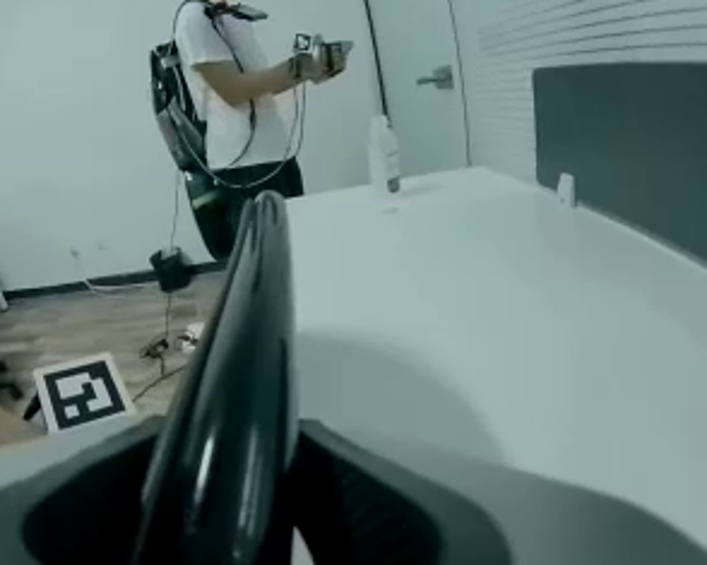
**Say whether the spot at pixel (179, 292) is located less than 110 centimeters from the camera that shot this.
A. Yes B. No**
B

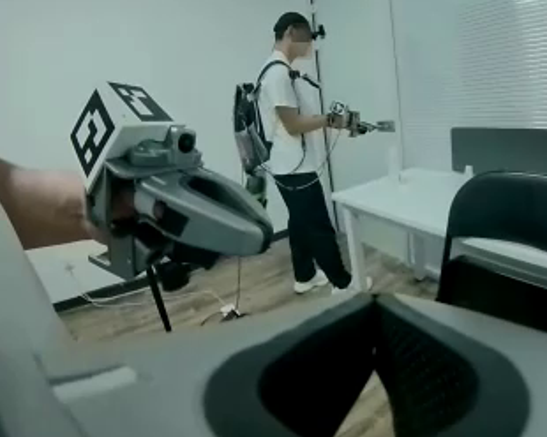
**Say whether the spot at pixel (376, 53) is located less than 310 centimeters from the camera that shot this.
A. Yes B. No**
A

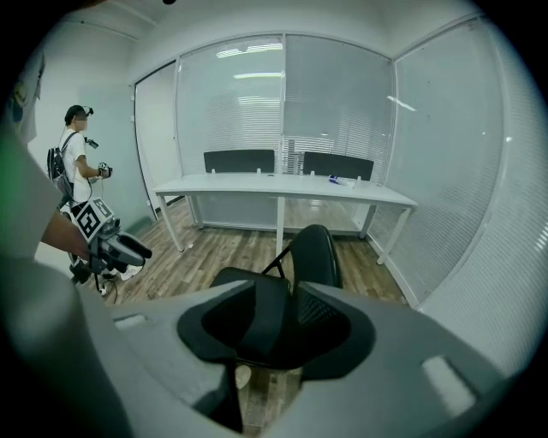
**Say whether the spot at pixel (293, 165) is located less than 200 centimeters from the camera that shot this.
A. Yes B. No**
A

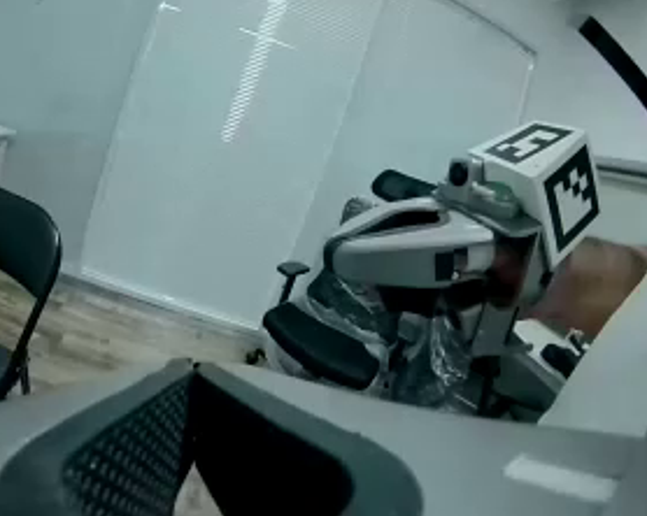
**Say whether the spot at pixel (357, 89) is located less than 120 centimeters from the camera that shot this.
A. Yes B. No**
B

